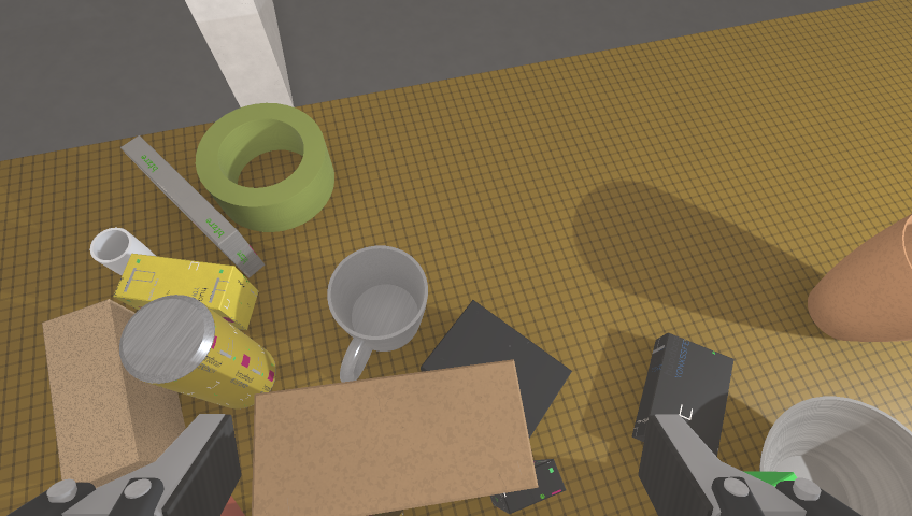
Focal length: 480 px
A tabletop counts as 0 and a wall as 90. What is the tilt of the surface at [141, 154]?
Roughly 0°
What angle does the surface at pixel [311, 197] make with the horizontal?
Roughly 90°
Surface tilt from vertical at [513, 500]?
Roughly 89°
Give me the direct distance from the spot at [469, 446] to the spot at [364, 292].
Roughly 28.7 centimeters
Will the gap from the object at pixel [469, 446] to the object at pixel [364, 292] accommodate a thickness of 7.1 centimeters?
No
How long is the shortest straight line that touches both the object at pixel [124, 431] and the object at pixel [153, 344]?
Roughly 2.6 centimeters
